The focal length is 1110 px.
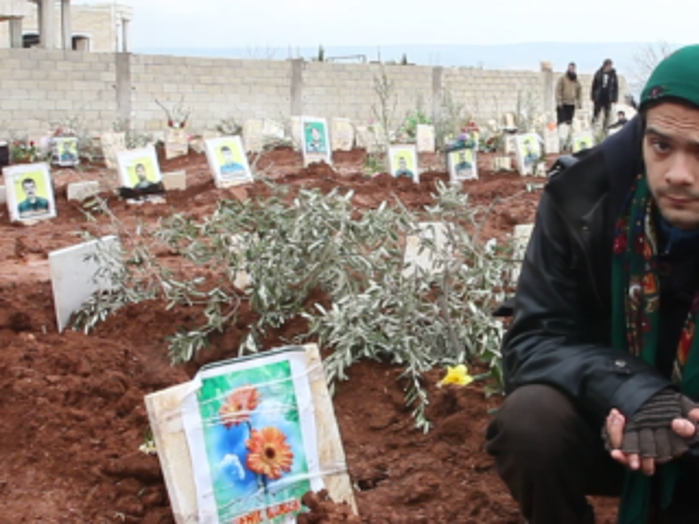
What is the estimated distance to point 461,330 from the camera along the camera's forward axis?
3.49 meters

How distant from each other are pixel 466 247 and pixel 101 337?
1.35m

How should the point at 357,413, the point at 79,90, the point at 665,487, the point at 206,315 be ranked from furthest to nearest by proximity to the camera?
the point at 79,90 → the point at 206,315 → the point at 357,413 → the point at 665,487

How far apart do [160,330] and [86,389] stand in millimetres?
679

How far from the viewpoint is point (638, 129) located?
2.23m

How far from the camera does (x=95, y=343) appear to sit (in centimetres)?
384

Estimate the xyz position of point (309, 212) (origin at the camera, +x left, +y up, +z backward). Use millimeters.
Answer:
(130, 161, -3694)

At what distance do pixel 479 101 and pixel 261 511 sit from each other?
19599mm

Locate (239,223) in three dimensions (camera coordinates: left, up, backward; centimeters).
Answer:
(38, 13, -388)

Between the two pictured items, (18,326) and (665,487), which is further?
(18,326)

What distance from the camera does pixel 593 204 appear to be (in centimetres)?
227

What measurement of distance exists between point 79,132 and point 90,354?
40.0ft

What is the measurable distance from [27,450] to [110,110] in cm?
1415

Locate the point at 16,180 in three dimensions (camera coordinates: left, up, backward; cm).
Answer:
(234, 58, -818)

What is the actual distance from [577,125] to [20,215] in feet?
34.1

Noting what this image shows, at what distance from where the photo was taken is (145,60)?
16.9 metres

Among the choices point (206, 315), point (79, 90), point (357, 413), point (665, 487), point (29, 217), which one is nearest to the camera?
point (665, 487)

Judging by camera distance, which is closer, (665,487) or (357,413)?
(665,487)

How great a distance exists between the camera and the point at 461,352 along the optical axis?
340cm

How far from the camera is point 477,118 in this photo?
833 inches

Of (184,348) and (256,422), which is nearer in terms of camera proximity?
(256,422)

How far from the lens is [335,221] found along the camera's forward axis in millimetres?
3711

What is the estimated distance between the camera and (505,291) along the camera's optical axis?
12.4ft
